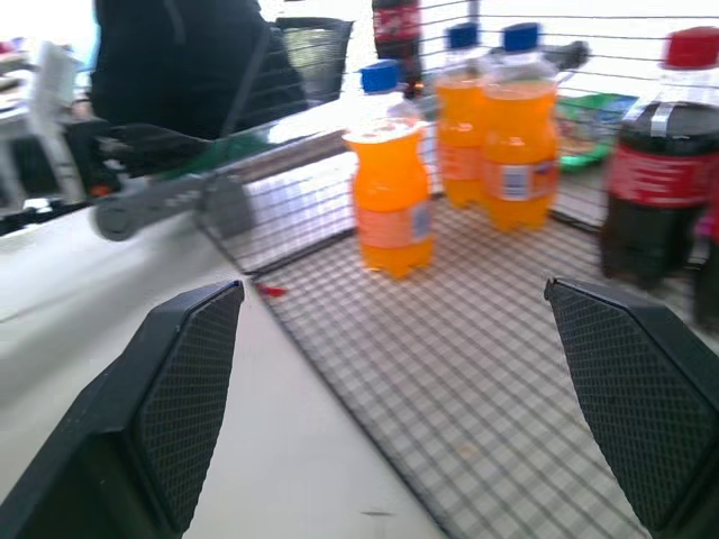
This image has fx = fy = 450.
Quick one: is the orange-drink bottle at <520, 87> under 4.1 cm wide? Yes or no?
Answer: No
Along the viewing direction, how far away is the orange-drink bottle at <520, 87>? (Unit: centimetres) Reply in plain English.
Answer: The orange-drink bottle at <520, 87> is at a depth of 33.6 cm.
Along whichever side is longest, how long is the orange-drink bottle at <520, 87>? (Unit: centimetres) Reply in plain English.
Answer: At full length, the orange-drink bottle at <520, 87> measures close to 15.5 cm.
